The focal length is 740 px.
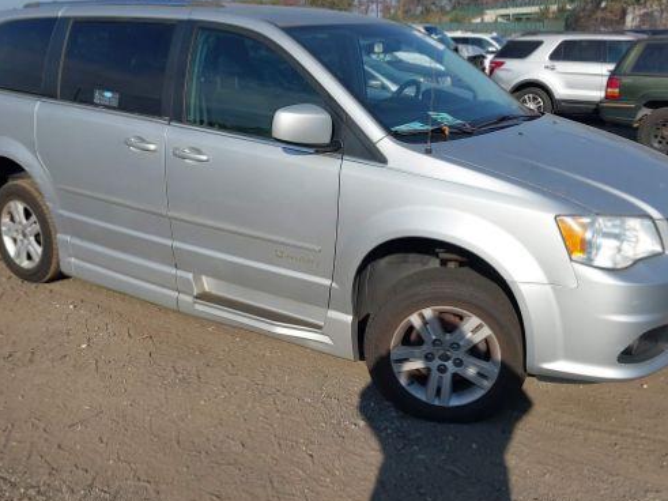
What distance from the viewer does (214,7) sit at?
4254 mm

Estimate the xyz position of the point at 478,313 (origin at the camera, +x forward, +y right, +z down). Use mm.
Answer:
(3345, 651, 285)

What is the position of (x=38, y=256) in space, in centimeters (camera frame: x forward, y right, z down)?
(511, -206, 4)

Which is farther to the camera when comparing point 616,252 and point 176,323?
point 176,323

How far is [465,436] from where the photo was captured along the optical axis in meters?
3.50

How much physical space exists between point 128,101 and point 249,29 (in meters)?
0.91

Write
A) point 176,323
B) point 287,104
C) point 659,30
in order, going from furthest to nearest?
1. point 659,30
2. point 176,323
3. point 287,104

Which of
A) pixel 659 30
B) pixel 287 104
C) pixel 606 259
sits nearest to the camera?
pixel 606 259

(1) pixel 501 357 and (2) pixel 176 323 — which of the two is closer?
(1) pixel 501 357

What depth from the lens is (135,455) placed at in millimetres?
3344

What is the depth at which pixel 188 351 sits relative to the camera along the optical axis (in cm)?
431

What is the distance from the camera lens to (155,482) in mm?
3156

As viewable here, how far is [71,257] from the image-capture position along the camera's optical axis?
4.82 m

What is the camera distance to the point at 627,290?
3.08 metres

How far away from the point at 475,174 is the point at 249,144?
121 centimetres

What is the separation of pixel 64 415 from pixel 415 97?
2.46 metres

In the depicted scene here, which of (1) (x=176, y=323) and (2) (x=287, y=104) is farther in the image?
(1) (x=176, y=323)

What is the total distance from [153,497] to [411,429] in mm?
1232

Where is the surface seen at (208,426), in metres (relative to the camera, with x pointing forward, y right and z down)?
(3.56, -0.60, 0.85)

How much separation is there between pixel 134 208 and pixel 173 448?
1.52m

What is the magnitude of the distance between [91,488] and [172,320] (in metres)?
1.70

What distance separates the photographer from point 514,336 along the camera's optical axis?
333 cm

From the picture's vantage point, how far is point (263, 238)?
150 inches
